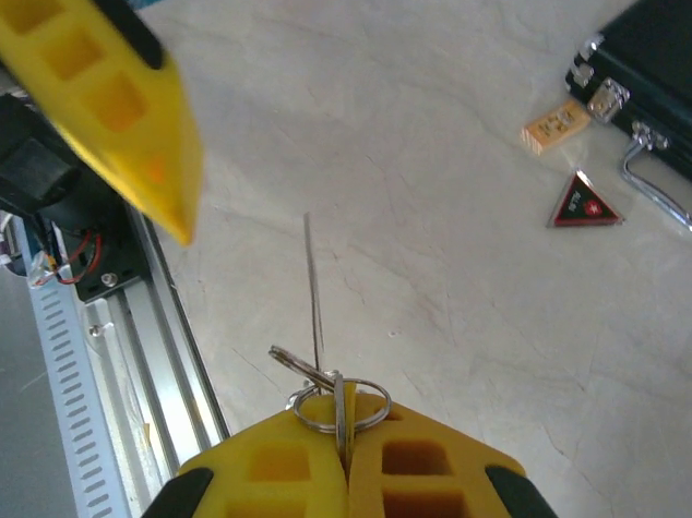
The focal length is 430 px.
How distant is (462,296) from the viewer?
386mm

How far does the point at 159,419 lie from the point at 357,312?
0.20 meters

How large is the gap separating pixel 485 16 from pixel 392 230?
0.29m

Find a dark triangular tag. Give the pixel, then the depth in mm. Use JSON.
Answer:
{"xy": [585, 202], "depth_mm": 400}

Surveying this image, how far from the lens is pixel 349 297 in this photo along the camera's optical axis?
15.49 inches

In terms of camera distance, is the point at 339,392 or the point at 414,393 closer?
the point at 339,392

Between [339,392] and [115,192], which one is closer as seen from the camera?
[339,392]

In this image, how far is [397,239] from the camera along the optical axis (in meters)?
0.41

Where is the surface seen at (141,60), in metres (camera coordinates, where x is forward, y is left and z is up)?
(0.093, 0.045, 0.044)

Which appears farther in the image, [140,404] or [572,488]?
[140,404]

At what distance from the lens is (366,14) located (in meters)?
0.51

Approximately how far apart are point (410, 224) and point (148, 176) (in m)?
0.34

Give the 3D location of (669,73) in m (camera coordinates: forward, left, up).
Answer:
(0.374, -0.281, 0.161)

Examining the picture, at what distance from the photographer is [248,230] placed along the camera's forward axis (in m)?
0.42

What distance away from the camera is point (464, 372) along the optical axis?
1.194ft

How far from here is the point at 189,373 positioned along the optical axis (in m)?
0.38

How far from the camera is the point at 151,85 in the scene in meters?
0.10

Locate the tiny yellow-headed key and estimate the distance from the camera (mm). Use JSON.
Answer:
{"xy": [558, 124], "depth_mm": 422}

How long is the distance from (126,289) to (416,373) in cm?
28.7
